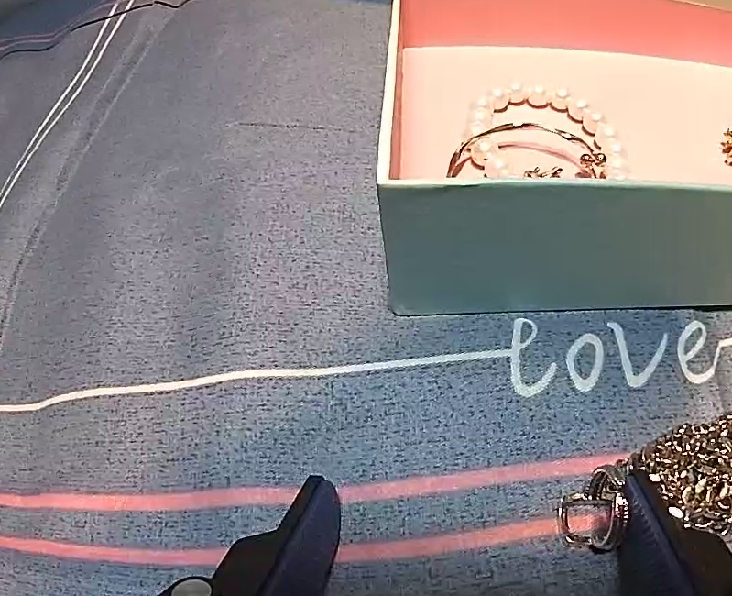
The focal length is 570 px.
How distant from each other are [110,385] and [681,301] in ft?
0.554

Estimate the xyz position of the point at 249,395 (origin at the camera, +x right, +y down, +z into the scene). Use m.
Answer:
(-0.031, 0.025, 0.144)

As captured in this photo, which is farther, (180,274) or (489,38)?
(489,38)

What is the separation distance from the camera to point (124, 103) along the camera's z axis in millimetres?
258

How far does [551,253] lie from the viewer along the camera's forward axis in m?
0.131

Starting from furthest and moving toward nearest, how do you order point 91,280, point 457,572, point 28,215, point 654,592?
point 28,215 → point 91,280 → point 457,572 → point 654,592

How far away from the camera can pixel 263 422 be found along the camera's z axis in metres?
0.139

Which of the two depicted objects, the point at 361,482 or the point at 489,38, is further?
the point at 489,38

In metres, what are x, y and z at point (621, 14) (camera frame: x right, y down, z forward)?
(0.108, -0.131, 0.211)

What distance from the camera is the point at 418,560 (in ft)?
0.371

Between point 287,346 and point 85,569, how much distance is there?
0.272 feet

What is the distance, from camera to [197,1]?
1.060ft

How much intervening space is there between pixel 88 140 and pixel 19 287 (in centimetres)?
8.7

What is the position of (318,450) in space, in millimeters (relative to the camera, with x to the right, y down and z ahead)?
(-12, 36, 132)

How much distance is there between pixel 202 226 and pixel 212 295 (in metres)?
0.032

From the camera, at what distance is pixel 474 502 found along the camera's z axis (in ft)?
0.392

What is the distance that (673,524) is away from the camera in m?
0.085

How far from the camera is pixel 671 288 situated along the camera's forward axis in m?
0.139

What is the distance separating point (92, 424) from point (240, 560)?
8.5 cm

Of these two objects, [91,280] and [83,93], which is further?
[83,93]

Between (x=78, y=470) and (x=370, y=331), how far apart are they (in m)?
0.094

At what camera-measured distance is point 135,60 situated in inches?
11.29

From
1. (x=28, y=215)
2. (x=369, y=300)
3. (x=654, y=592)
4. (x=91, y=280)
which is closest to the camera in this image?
(x=654, y=592)
